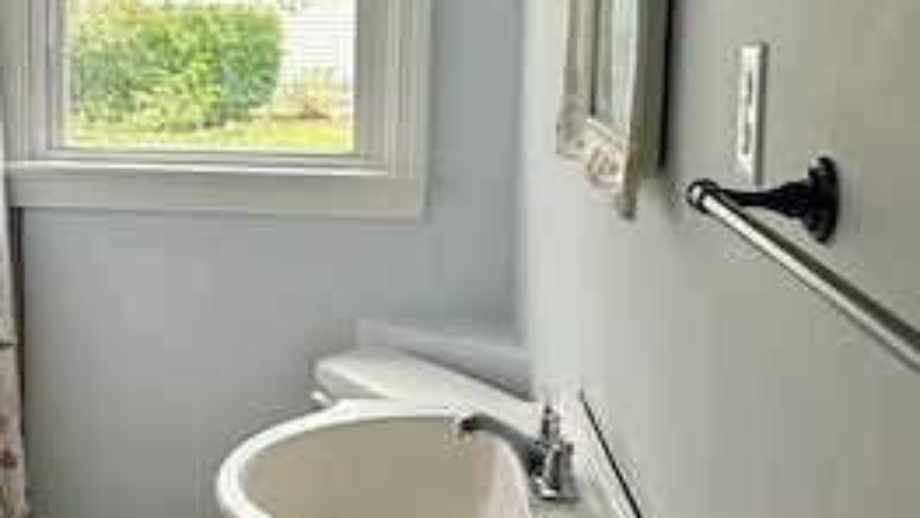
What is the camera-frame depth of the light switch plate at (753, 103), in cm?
126.6
